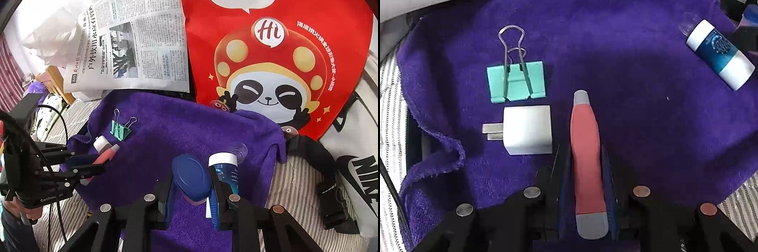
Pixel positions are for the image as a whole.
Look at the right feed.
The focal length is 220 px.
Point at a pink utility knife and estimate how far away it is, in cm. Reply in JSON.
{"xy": [586, 167], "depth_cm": 11.2}
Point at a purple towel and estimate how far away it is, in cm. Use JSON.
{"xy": [642, 131], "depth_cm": 15.9}
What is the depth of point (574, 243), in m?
0.111
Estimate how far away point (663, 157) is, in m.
0.150
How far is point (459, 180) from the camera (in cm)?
11.7
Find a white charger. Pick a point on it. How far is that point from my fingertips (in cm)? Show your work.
Where the fingertips would meet: pixel (584, 151), depth ≈ 13.1 cm
White charger: pixel (527, 129), depth ≈ 12.1 cm
Forward = object depth - fingertip depth = 12.1 - 13.1 = -1.0 cm
Right of the fingertips ≈ -3.2 cm
Down from the fingertips ≈ -1.5 cm
Straight-line distance = √(forward² + right² + down²) = √((-1.0)² + (-3.2)² + (-1.5)²) = 3.7 cm
